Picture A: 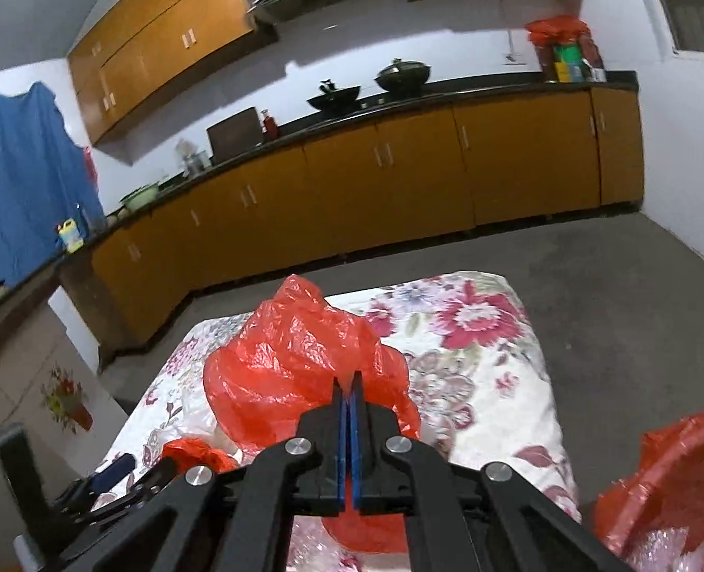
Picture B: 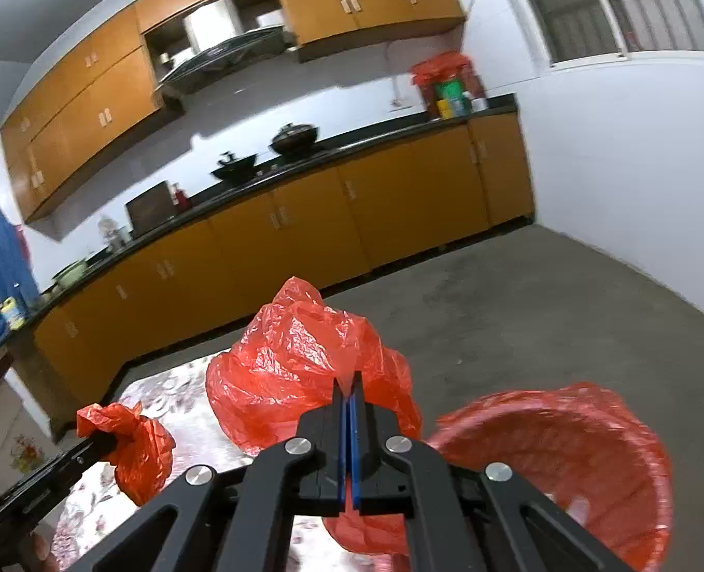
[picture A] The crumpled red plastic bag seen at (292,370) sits 0.4 feet from the camera.
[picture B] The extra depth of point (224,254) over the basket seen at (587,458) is 4.7 feet.
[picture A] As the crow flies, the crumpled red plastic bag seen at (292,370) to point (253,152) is 5.4 feet.
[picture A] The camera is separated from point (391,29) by 5.0 feet.
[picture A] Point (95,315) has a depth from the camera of 5.0 feet.
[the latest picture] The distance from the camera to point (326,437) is 0.3 feet.
